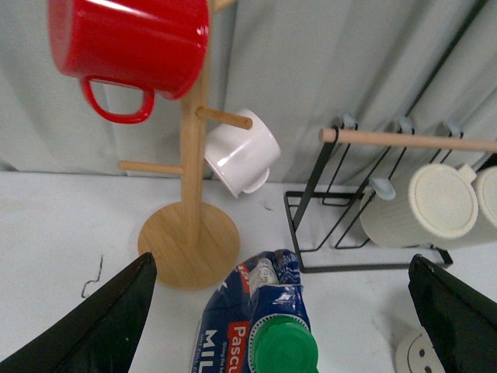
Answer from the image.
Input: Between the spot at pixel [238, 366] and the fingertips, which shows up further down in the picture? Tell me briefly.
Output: In the picture, the spot at pixel [238, 366] appears further down.
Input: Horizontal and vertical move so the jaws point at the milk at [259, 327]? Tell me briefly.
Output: The move is 0.1 in left and 2.2 in down.
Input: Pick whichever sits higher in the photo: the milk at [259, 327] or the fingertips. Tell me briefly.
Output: In the photo, the fingertips appear higher than the milk at [259, 327].
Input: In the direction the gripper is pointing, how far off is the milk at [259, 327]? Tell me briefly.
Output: The milk at [259, 327] is 0.6 in ahead.
